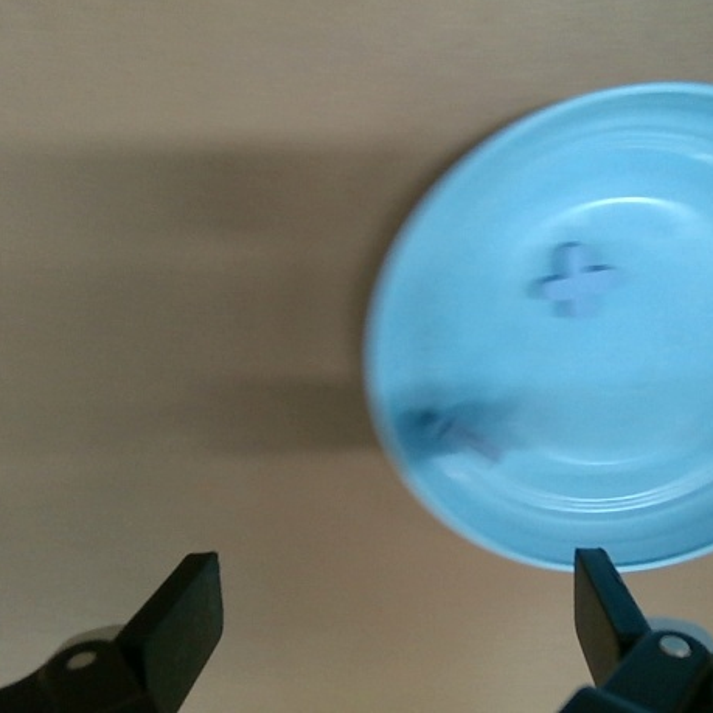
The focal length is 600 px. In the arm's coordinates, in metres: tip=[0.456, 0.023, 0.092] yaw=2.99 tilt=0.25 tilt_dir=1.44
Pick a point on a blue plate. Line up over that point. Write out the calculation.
Blue plate: at (636, 323)
Going straight down, the gripper lands at: (405, 426)
Error right in the picture: about 0.093 m
Error up in the picture: about 0.034 m
Picture right, in the arm's axes = (cos(yaw), sin(yaw)) = (cos(2.99), sin(2.99)) = (-0.989, 0.151)
Picture up, in the arm's axes = (-sin(yaw), cos(yaw)) = (-0.151, -0.989)
Move = error right * picture right + error up * picture up = 0.093 * (-0.989, 0.151) + 0.034 * (-0.151, -0.989) = (-0.097, -0.020) m
Target = tip + move = (0.456, 0.023) + (-0.097, -0.020) = (0.359, 0.003) m
Length of the move = sqrt((-0.097)^2 + (-0.020)^2) = 0.099 m
Lined up already (within 0.02 m)? 0.099 >= 0.02, so no
